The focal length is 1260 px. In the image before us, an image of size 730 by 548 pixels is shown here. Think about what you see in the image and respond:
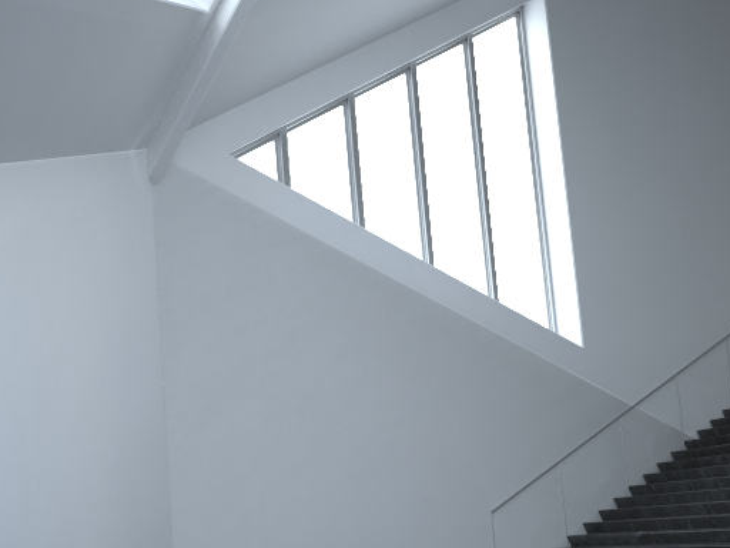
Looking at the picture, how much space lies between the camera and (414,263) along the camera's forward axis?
1814 cm

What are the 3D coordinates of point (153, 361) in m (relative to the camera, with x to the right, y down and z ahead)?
(-2.52, 1.04, 14.87)

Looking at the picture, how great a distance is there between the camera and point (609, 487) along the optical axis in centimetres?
1975

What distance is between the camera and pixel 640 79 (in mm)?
22339

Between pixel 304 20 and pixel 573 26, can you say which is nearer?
pixel 304 20

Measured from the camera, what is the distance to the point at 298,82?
17482 millimetres

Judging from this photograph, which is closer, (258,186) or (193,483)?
(193,483)

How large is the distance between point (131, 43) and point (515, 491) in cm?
921

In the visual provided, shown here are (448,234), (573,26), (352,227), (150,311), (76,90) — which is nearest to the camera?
(76,90)

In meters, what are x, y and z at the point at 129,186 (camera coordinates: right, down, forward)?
(-2.77, -1.03, 14.74)

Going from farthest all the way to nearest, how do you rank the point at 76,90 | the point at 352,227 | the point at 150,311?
the point at 352,227 > the point at 150,311 > the point at 76,90

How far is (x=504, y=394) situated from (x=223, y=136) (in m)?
5.74

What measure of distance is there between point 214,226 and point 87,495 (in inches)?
189

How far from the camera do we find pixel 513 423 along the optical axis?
18.7m

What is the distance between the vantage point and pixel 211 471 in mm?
15322

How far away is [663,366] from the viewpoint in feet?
69.4

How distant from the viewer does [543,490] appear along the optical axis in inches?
742

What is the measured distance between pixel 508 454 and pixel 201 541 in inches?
212

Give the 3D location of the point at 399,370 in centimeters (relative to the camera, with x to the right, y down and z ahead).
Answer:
(48, 134, 1755)

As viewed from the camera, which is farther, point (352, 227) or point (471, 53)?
point (471, 53)

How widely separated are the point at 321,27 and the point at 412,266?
360cm

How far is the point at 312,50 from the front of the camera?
17194 mm

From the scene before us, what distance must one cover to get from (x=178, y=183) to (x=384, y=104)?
449cm
